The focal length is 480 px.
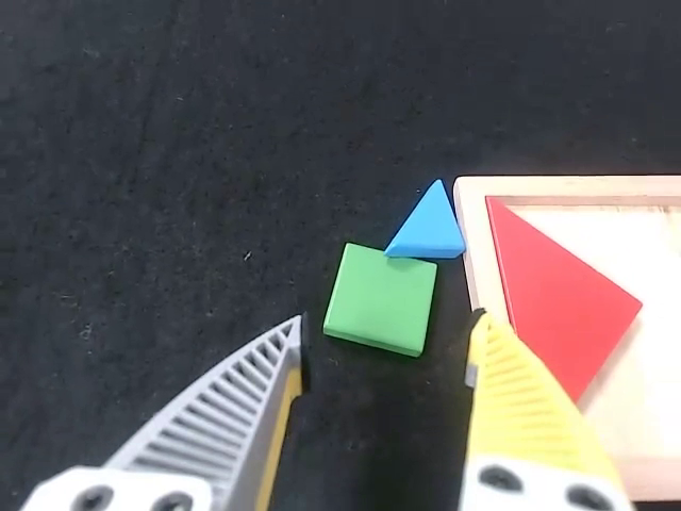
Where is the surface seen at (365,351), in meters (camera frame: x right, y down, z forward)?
(0.013, 0.036, 0.171)

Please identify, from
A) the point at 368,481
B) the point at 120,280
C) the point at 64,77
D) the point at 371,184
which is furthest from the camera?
the point at 64,77

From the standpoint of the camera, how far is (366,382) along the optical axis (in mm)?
166

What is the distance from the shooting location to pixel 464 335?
0.174 m

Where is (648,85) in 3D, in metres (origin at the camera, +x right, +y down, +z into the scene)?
(0.154, -0.079, 0.233)

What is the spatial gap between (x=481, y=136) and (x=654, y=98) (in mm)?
90

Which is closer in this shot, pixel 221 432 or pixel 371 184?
pixel 221 432

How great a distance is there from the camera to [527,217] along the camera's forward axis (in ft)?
0.647

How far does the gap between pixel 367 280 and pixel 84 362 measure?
0.102 meters

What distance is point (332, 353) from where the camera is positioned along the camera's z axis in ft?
0.558

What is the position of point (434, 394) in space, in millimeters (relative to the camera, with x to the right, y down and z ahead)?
(36, 49, 164)

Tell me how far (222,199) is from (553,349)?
0.446ft

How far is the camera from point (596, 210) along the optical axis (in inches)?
7.86

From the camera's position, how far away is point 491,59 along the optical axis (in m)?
0.239

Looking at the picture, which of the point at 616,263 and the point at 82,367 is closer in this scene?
the point at 82,367

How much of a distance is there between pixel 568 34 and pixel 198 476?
0.266 metres

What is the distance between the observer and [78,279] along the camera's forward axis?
182 millimetres

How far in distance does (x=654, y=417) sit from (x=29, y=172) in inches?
10.02

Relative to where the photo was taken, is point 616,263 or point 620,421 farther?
point 616,263

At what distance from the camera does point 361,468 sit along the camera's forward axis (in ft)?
0.504

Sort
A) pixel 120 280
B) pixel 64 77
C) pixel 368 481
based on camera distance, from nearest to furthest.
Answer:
pixel 368 481, pixel 120 280, pixel 64 77

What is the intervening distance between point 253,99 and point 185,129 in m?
0.034

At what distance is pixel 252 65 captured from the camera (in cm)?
23.6
